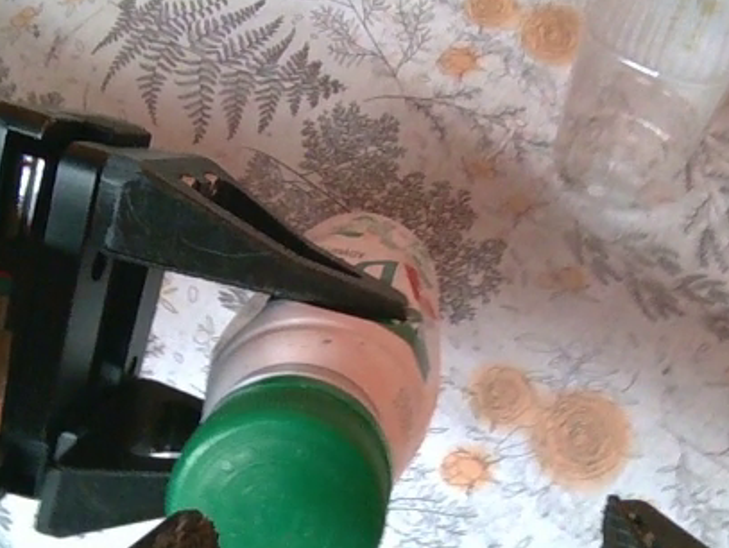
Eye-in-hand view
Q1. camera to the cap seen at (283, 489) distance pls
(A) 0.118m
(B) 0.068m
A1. A

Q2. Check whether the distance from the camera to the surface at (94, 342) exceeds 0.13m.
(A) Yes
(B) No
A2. A

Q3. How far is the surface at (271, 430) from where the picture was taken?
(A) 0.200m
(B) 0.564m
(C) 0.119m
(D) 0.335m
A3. C

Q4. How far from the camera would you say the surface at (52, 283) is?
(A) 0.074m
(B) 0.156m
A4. B

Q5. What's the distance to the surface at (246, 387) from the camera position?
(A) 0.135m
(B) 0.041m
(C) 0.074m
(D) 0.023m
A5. A

